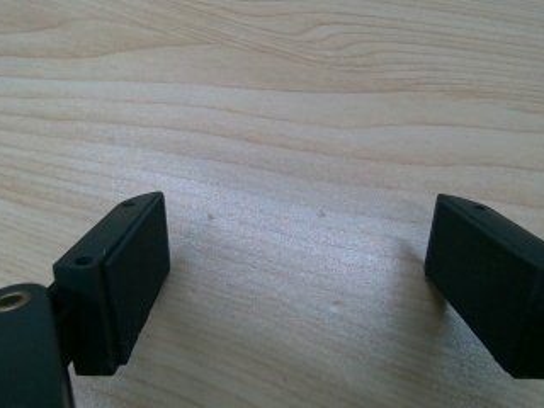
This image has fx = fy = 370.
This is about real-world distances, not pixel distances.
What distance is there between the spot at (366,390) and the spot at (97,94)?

0.128 metres.

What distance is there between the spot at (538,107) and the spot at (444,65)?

0.036 metres.

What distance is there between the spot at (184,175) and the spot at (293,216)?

0.037 metres.

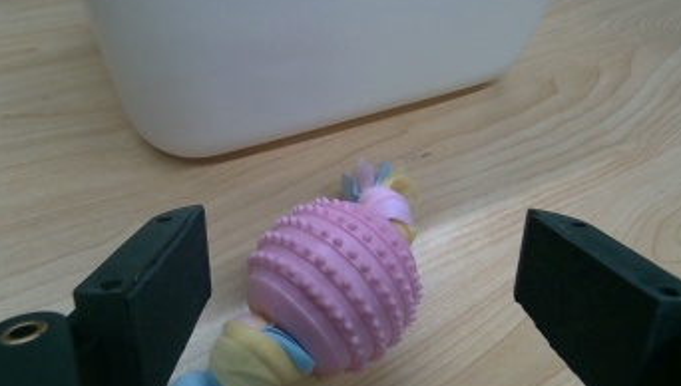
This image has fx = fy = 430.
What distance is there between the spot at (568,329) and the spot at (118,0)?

0.160 metres.

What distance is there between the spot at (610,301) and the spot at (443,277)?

0.118 metres.

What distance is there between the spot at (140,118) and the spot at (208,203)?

0.047 metres.

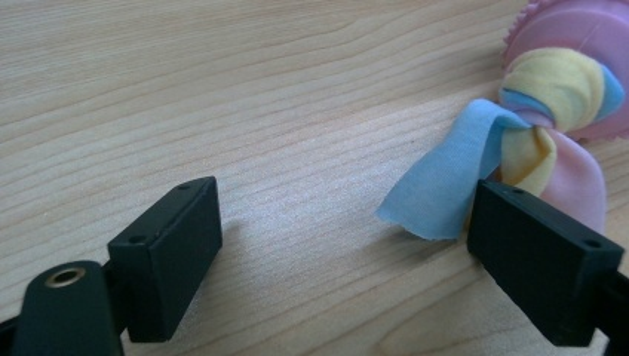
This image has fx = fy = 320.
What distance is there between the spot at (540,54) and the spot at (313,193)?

0.076 metres.

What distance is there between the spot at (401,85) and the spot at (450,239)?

0.067 metres.

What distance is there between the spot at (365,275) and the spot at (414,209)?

0.025 metres.

